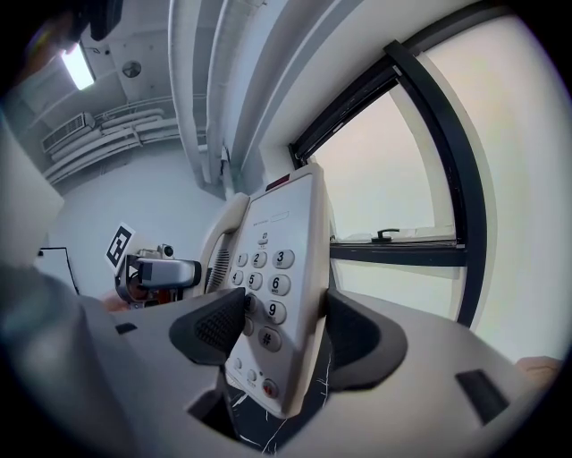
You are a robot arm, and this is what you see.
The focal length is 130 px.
**does the telephone sit further than 0.2 m away from the lens**
Nope

